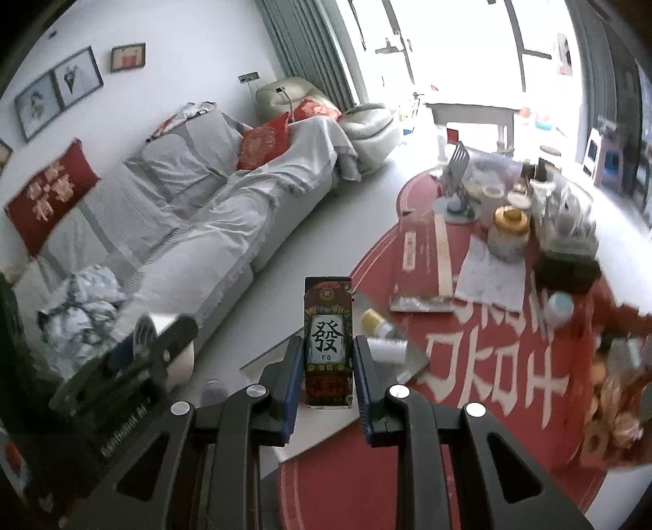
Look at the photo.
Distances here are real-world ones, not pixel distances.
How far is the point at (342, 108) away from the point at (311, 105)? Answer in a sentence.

Going straight from the point at (342, 108) to the point at (311, 105) covers 22.9 inches.

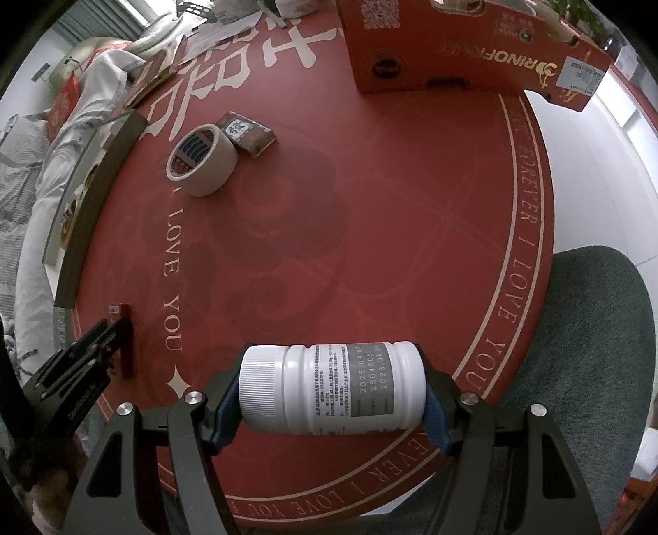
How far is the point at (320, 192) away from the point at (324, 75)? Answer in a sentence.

Going straight from the point at (320, 192) to the point at (324, 75) covers 5.2 inches.

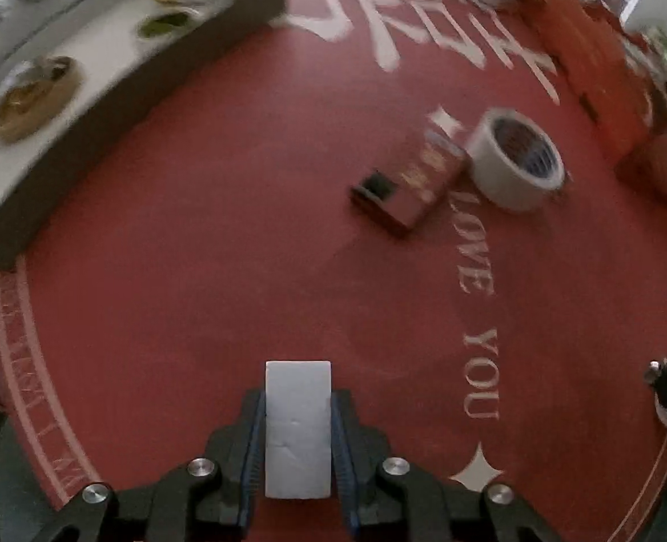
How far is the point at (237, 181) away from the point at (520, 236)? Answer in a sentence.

Going straight from the point at (237, 181) to the point at (520, 236) covers 6.1 inches.

